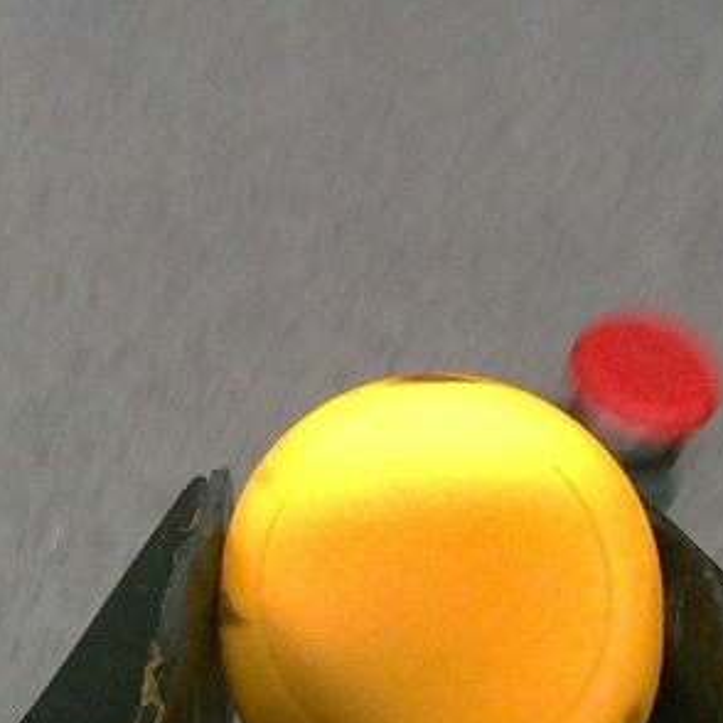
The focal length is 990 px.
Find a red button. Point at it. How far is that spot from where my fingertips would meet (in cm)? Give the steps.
Where the fingertips would meet: pixel (390, 494), depth ≈ 10.2 cm
Red button: pixel (640, 370), depth ≈ 24.1 cm
Ahead = object depth - fingertip depth = 24.1 - 10.2 = 13.9 cm
Right of the fingertips ≈ 7.4 cm
Down from the fingertips ≈ -0.1 cm
Straight-line distance = sqrt(ahead^2 + right^2 + down^2) = sqrt(13.9^2 + 7.4^2 + (-0.1)^2) = 15.7 cm
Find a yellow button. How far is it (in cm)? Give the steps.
Pixel: (443, 569)
Edge pixels: (222, 614), (660, 614)
Size in the image = 660 - 222 = 438 px
Physical size ≈ 3.5 cm
Depth = focal length * physical size / size in the image = 990 * 3.5 / 438 = 7.9 cm
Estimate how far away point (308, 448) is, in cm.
8.6
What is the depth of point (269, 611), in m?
0.080
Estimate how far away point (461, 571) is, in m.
0.079
